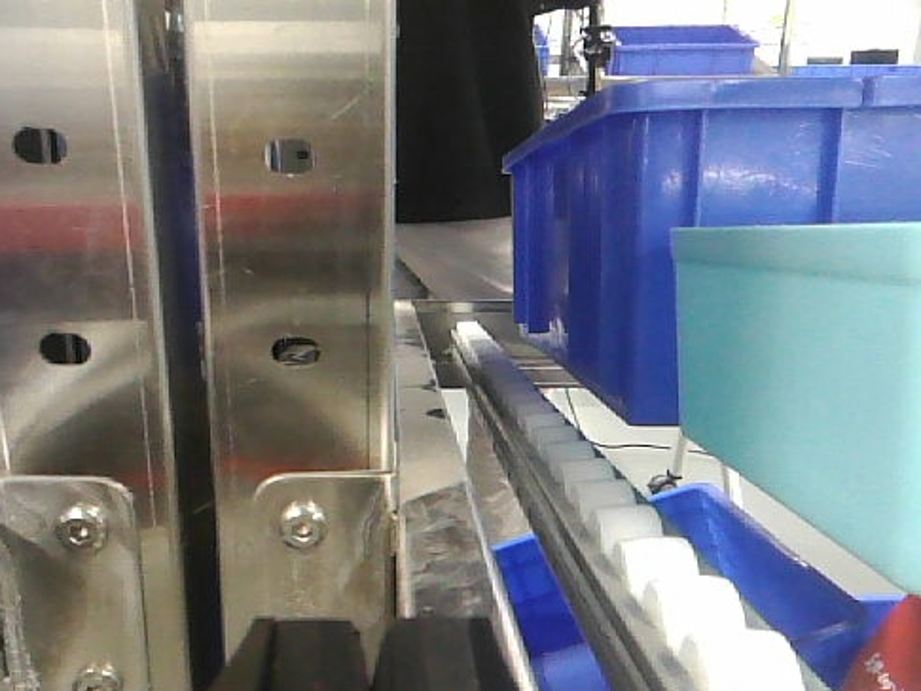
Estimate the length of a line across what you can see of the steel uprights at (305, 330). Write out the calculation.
True size: about 5.4 cm
Edges: (205, 331), (391, 330)
Size in pixels = sqrt((391 - 205)^2 + (331 - 330)^2) = 186 px
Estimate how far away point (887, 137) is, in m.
0.445
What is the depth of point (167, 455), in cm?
24.9
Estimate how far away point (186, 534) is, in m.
0.261
